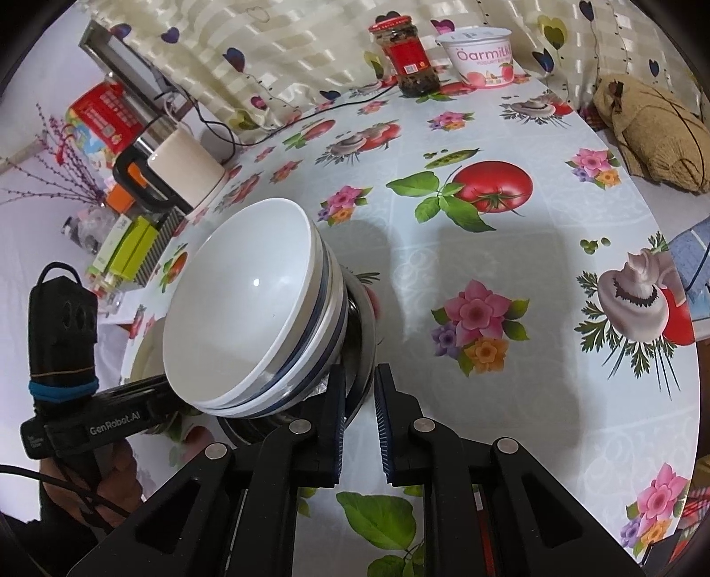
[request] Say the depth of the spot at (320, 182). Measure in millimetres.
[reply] roughly 299 mm
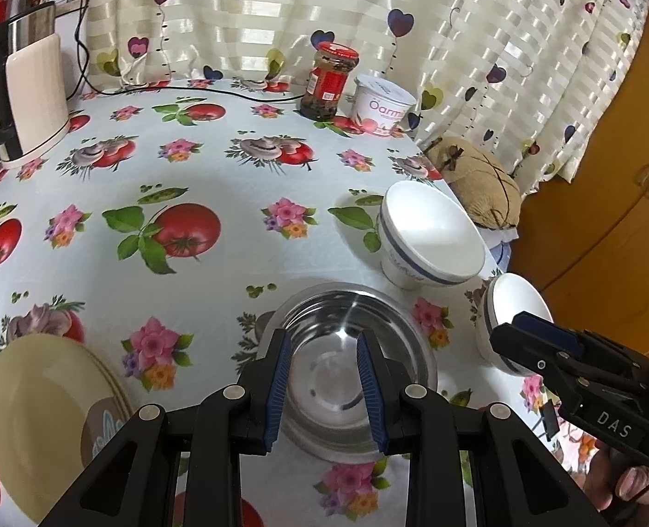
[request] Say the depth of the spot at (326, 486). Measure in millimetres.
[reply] roughly 155 mm
